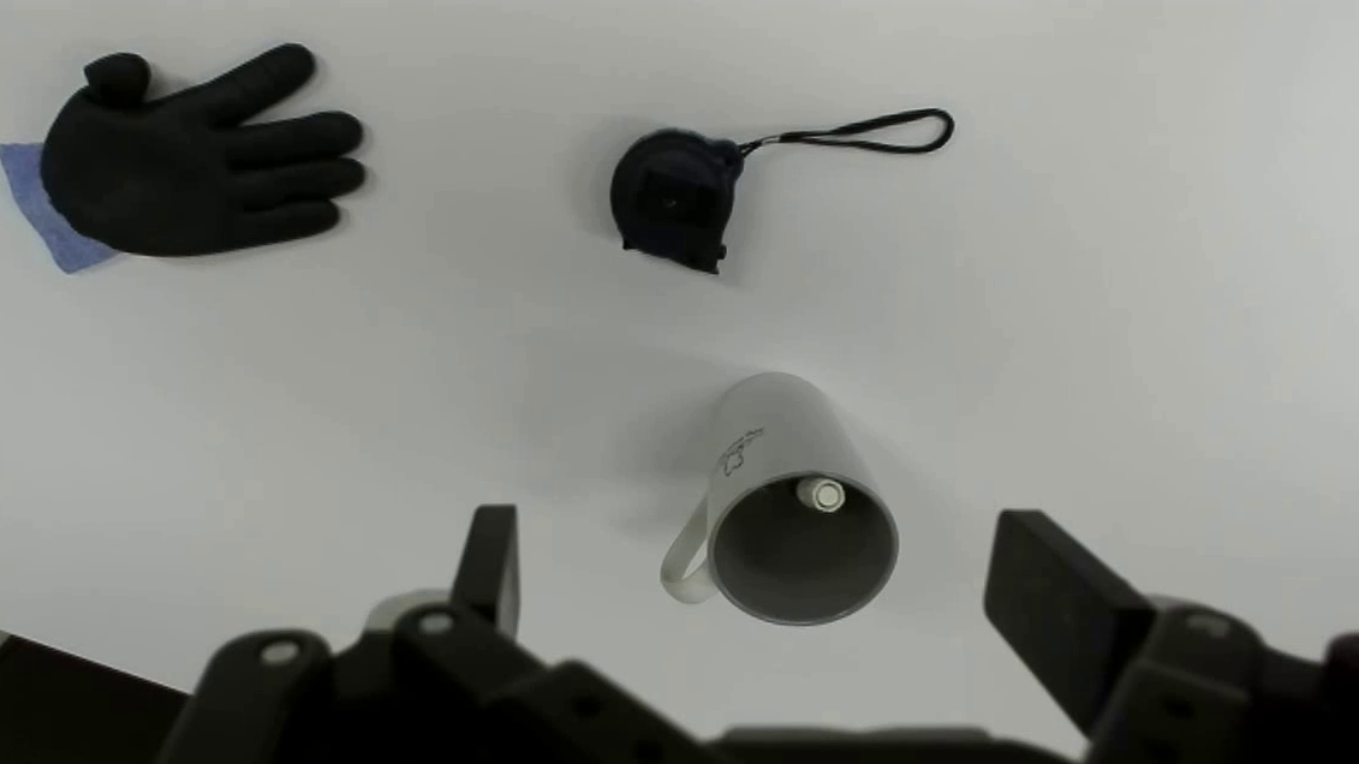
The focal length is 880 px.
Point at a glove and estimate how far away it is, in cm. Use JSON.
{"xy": [170, 180], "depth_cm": 44.7}
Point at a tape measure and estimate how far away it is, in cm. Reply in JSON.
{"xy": [674, 191], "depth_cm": 42.4}
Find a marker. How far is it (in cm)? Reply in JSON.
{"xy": [822, 494], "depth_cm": 37.0}
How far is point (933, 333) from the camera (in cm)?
47.9
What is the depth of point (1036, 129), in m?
0.43
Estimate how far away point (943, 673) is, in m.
0.59
